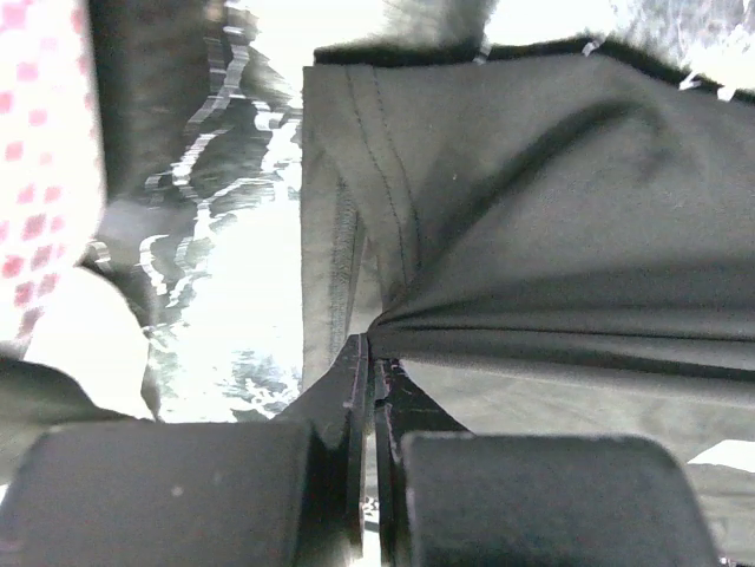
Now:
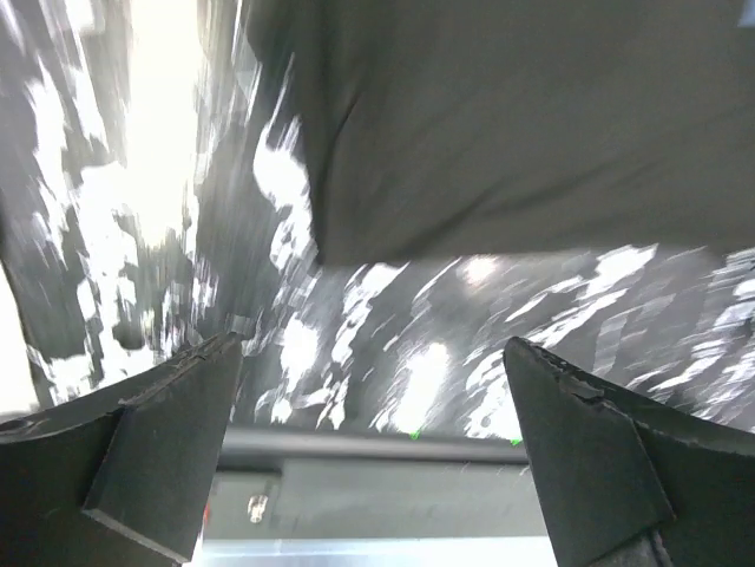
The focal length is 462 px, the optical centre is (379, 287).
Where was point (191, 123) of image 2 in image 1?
[294, 387]
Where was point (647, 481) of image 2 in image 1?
on the gripper
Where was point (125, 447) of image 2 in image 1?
on the gripper
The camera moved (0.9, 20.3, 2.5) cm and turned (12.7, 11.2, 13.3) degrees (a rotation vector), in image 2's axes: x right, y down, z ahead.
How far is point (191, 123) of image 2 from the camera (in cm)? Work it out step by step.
In image 1: (294, 387)
Lens distortion: small
With the camera's turn undone = (294, 387) rotated by (-12.7, -11.2, -13.3) degrees = (227, 542)
Parallax in y = 542 - 123 = 419 px
Pixels from centre = 542 - 287 = 255 px
Depth = (focal length * move down - pixels from centre * move ahead) / parallax = (462 * 20.3 - 255 * 2.5) / 419 = (9378.6 - 637.5) / 419 = 8741.1 / 419 = 20.9 cm
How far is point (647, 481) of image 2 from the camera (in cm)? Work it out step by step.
In image 1: it moves with the camera, so can't triangulate
Estimated depth ≈ 6.8 cm
